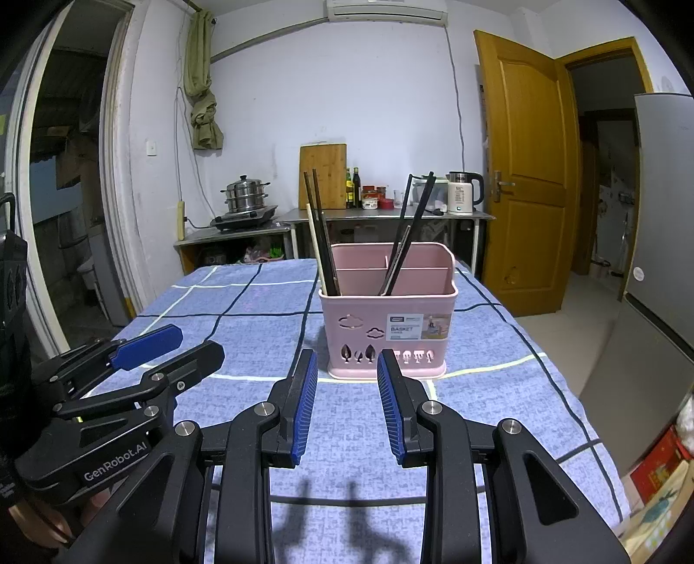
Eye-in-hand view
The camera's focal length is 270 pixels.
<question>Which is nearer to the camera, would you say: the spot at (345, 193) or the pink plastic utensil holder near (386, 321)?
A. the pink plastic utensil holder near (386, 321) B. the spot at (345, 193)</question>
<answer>A</answer>
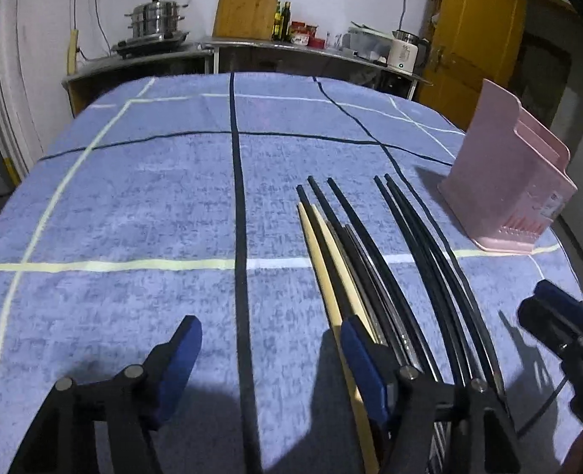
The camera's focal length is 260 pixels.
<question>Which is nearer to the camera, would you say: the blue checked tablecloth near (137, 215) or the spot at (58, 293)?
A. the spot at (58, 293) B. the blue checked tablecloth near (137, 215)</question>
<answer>A</answer>
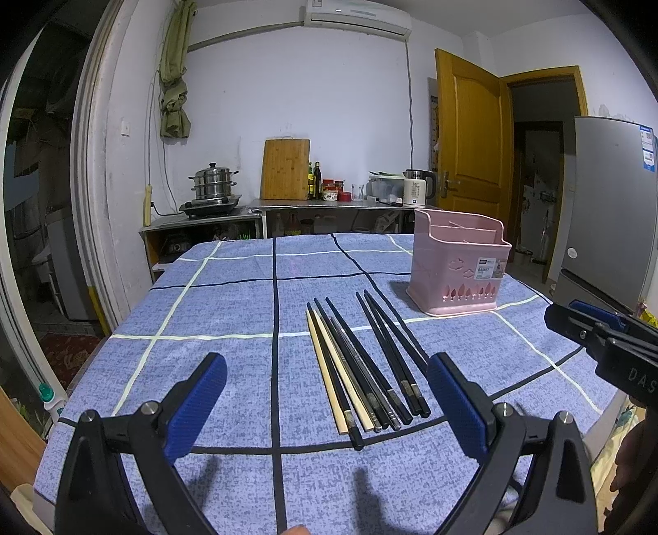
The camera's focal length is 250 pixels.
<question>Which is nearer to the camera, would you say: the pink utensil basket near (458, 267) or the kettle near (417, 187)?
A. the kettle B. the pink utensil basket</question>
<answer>B</answer>
